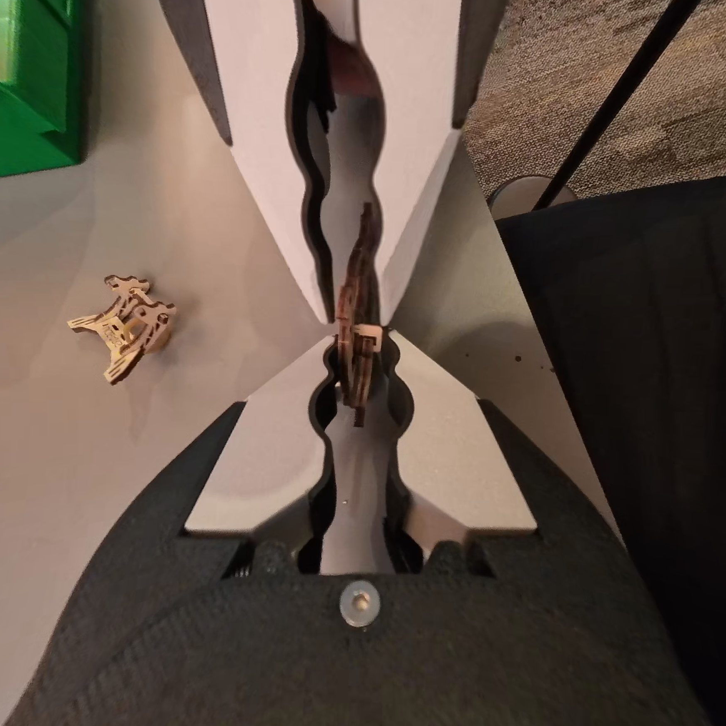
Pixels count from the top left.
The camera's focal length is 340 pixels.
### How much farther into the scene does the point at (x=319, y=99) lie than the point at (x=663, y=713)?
approximately 0.083m

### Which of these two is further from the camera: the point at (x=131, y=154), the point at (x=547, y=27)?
the point at (x=547, y=27)

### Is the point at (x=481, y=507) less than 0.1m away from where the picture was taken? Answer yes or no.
yes

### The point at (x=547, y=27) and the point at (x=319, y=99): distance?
approximately 1.267m

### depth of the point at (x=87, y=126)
approximately 0.205m

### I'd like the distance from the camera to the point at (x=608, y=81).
approximately 0.898m

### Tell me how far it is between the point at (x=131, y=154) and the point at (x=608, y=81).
approximately 1.211m

